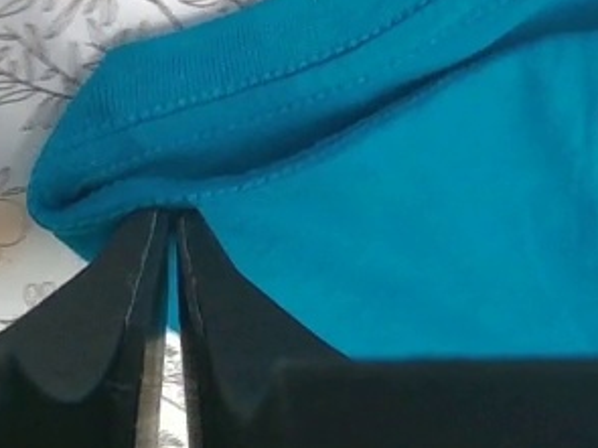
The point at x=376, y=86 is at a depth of 15.5 cm.
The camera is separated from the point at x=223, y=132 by 14.7 cm.
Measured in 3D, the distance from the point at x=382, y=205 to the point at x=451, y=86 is 2.8 cm.
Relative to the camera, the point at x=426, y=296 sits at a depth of 19.0 cm.
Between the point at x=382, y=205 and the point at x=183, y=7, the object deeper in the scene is the point at x=382, y=205.
